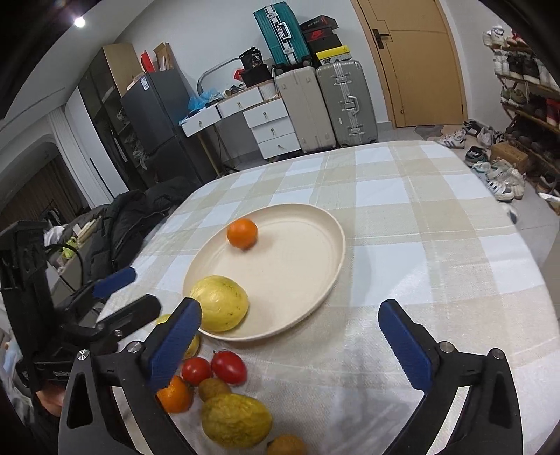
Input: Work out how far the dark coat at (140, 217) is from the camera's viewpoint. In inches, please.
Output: 28.2 in.
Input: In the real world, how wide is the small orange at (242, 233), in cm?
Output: 4.2 cm.
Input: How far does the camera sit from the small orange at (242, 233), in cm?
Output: 27.0 cm.
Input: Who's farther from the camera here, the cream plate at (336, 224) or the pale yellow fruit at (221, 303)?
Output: The cream plate.
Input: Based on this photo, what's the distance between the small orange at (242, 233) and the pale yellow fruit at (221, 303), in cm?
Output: 11.3 cm.
